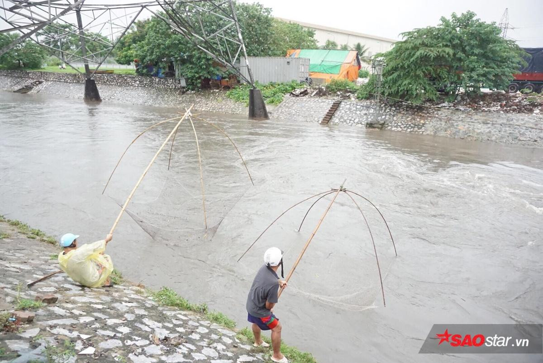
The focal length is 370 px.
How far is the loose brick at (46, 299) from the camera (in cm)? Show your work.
Opposite edges: (35, 298), (58, 298)
Physical span ≈ 23.6 cm
Apparent span = 58 - 35 = 23 px
Distance from the camera = focal length · physical span / apparent span = 370 · 23.6 / 23 = 379.7 cm
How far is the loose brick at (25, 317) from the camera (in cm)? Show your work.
Opposite edges: (13, 314), (35, 315)
Physical span ≈ 19.3 cm
Apparent span = √((35 - 13)² + (315 - 314)²) = 22 px
Distance from the camera = focal length · physical span / apparent span = 370 · 19.3 / 22 = 324.6 cm
